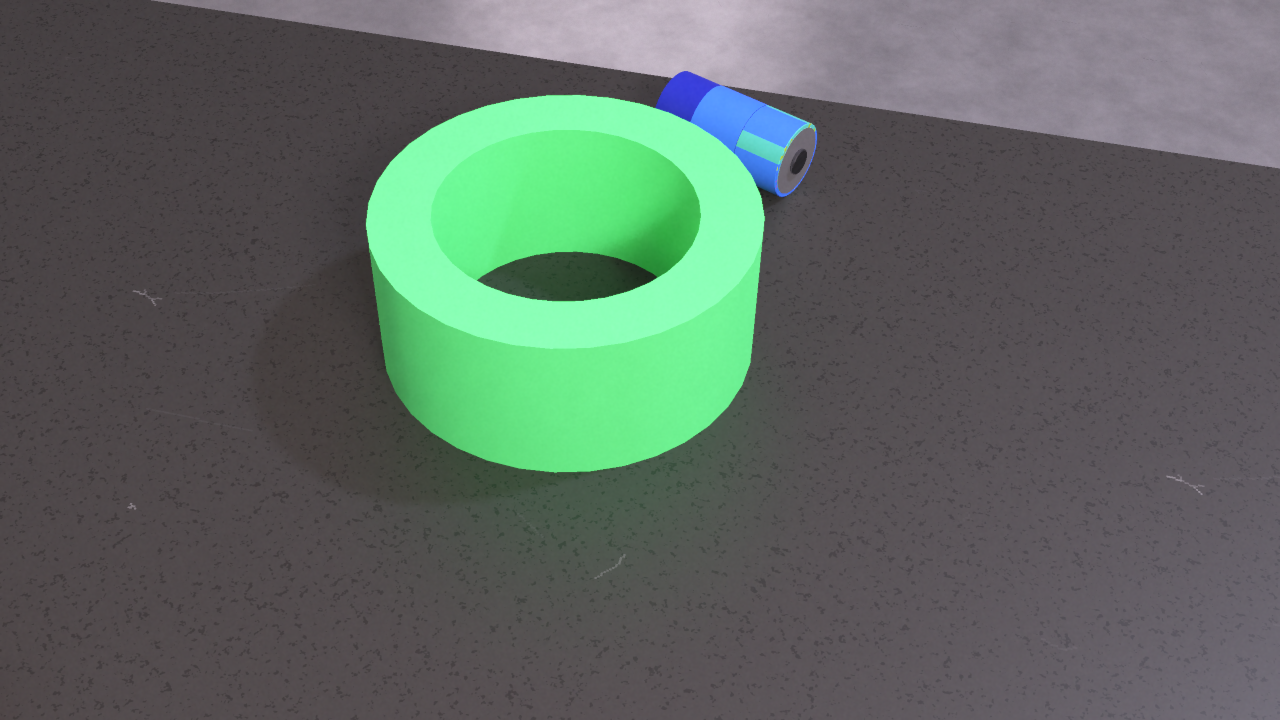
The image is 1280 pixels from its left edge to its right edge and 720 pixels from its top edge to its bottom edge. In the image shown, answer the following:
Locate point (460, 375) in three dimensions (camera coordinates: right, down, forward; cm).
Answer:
(-4.8, 0.4, 41.2)

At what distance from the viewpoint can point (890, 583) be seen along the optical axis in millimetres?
404

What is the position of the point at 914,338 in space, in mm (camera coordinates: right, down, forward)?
(84, -7, 470)

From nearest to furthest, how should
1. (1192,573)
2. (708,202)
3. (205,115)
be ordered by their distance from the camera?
(1192,573) < (708,202) < (205,115)

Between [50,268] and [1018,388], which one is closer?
[1018,388]

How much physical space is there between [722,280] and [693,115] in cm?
11.5

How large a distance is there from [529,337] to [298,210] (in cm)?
14.5

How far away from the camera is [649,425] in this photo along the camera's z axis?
1.389 ft

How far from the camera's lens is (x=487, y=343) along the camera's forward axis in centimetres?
39.8

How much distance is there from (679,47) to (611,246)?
1.337 metres

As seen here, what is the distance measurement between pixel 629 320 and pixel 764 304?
87 mm

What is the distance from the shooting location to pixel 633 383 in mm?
409

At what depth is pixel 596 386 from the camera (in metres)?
0.406

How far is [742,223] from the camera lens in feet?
1.417

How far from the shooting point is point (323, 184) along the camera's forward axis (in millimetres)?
517

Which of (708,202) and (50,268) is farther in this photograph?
(50,268)

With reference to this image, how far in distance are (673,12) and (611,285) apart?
1411 mm

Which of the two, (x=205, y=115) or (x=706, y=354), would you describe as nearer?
(x=706, y=354)

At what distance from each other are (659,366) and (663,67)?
1.389m

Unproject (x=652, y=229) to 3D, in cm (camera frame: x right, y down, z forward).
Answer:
(0.4, -4.0, 47.6)

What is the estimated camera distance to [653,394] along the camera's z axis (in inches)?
16.35

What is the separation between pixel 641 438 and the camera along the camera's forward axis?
1.397ft

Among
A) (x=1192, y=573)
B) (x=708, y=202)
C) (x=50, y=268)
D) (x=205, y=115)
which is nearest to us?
(x=1192, y=573)
